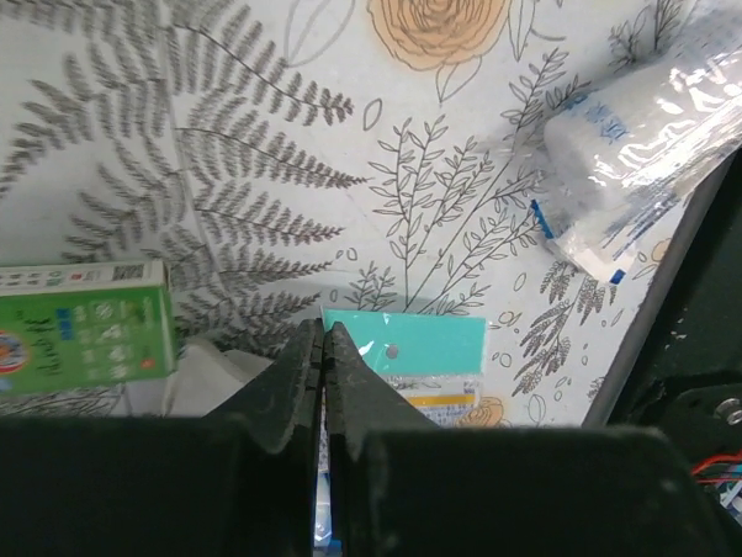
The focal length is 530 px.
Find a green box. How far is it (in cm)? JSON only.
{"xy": [49, 328], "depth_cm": 14.5}
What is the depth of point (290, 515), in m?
0.056
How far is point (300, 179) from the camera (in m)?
0.157
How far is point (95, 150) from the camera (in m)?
0.140
